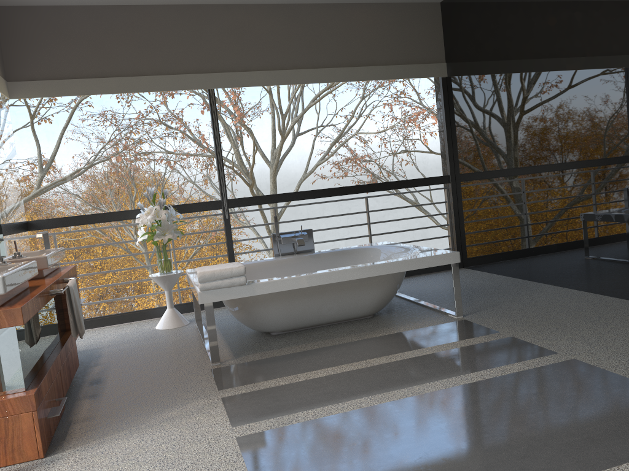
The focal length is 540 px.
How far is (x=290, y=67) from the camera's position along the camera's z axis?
5.59m

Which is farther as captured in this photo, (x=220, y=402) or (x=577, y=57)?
(x=577, y=57)

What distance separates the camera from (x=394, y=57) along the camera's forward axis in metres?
5.92

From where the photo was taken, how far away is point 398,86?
819 cm

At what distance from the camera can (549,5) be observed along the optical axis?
4.50 meters

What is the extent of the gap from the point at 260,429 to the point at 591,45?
3687mm

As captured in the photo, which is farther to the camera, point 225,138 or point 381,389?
point 225,138

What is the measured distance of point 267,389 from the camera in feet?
10.1

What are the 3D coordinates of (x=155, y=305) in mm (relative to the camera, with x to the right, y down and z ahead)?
(-10749, 5130, 36874)

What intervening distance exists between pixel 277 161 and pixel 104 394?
1563 cm

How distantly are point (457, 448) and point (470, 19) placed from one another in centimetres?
465

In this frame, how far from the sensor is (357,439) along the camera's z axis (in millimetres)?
2345

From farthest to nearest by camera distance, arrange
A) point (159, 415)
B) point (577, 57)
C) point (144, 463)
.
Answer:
point (577, 57)
point (159, 415)
point (144, 463)

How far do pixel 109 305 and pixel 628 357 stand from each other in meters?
50.9

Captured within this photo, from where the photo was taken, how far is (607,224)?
4.22m

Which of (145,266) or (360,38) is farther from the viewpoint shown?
(145,266)

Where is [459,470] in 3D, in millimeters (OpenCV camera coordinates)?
(538, 890, 2016)

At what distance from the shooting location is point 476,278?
558 cm

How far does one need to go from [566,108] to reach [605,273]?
4.49 feet

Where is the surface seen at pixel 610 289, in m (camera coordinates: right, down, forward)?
(2.32, 0.46, 4.27)

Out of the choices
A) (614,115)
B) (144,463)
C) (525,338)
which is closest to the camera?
(144,463)

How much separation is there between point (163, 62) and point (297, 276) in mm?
2769

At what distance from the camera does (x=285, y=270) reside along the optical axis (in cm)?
487
